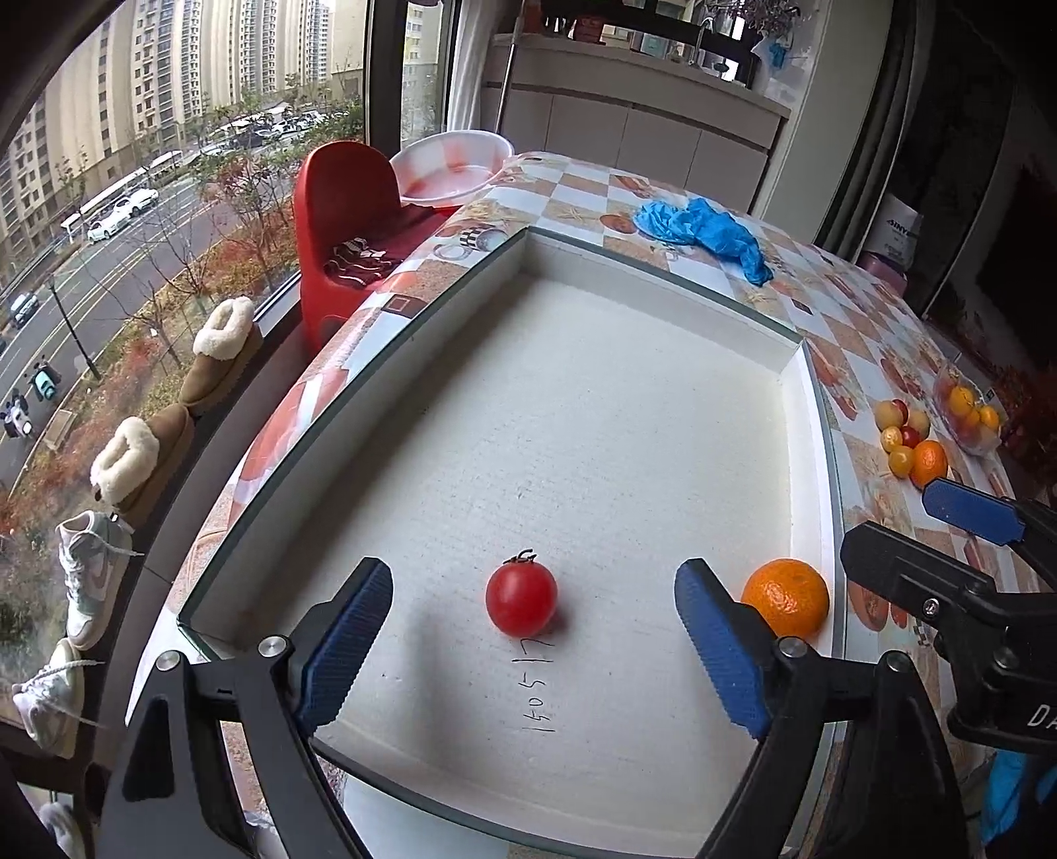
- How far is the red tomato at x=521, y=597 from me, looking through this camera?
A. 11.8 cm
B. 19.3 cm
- A. 11.8 cm
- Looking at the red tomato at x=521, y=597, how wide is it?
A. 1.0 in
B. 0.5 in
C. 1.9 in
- A. 1.0 in
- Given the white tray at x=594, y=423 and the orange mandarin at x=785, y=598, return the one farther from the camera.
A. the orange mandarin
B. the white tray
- B. the white tray
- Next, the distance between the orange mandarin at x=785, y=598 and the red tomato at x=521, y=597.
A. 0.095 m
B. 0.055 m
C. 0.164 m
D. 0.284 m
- A. 0.095 m
